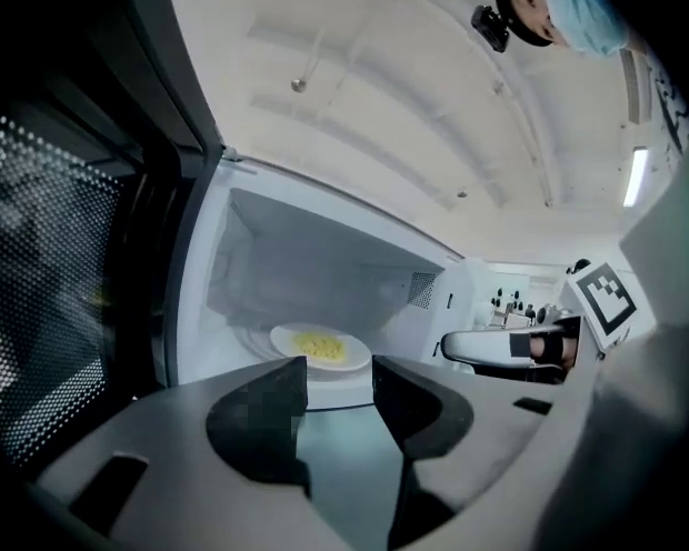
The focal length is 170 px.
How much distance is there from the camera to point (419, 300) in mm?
262

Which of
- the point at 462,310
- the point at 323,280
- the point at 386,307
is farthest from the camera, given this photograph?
the point at 323,280

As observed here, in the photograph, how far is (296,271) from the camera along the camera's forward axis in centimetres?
40.9

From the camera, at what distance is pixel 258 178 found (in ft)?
0.41

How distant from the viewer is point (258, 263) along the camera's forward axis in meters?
0.37

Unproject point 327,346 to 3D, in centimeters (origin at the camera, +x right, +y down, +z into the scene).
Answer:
(-2.7, 11.1, 25.1)

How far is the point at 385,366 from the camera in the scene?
0.09 meters

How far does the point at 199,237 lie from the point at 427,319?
29.4cm

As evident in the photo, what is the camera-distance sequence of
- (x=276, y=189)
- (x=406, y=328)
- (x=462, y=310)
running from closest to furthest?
(x=276, y=189)
(x=462, y=310)
(x=406, y=328)

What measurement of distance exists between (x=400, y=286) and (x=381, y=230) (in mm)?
161

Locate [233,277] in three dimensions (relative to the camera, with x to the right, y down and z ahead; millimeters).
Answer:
(-230, 4, 312)

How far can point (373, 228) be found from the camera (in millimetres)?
175

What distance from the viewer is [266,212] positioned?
0.562ft

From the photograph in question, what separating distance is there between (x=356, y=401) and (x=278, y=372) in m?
0.16

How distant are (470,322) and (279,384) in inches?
10.80

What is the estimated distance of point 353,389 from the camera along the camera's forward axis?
0.19 metres

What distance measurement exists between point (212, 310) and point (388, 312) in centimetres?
30.0

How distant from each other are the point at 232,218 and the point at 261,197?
0.178ft

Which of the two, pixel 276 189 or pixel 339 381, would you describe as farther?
pixel 339 381

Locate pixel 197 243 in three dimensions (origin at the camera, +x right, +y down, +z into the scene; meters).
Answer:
(-0.118, -0.025, 0.108)

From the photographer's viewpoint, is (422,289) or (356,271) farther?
(356,271)

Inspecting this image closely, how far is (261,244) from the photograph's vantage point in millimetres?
363
